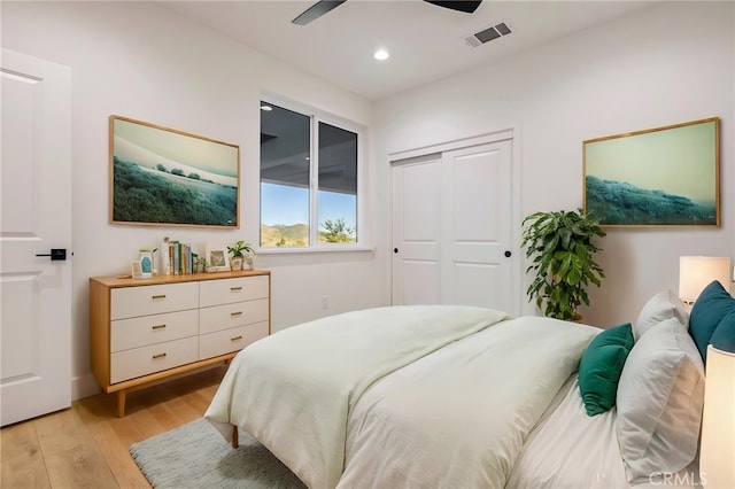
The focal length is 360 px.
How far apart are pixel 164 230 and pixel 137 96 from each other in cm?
98

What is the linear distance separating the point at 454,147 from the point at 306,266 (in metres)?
2.03

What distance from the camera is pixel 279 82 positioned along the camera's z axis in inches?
139

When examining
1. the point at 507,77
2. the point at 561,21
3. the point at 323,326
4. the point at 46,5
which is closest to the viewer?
the point at 323,326

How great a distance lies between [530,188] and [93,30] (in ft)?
11.8

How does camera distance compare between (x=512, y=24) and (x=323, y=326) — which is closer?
(x=323, y=326)

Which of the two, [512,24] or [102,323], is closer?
[102,323]

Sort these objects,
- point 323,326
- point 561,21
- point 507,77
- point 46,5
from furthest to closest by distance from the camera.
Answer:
point 507,77, point 561,21, point 46,5, point 323,326

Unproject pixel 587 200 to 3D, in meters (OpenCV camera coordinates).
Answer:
(1.82, -0.37, 2.98)

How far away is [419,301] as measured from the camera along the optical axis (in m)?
4.20

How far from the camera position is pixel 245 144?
10.7ft

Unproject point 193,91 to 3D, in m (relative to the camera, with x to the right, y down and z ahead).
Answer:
(-1.42, -1.25, 2.92)

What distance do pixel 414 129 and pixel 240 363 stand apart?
333 cm

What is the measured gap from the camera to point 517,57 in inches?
133

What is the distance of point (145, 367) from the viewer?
7.30 feet

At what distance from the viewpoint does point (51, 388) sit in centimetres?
217

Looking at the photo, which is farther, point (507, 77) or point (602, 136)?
point (507, 77)

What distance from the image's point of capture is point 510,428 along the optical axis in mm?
980

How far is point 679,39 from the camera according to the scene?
2.61m

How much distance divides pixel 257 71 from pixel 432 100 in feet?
6.08

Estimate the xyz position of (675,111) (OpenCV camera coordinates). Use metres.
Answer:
(2.25, -0.97, 2.62)

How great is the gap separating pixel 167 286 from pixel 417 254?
268 centimetres

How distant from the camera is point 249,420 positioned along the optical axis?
4.93 ft
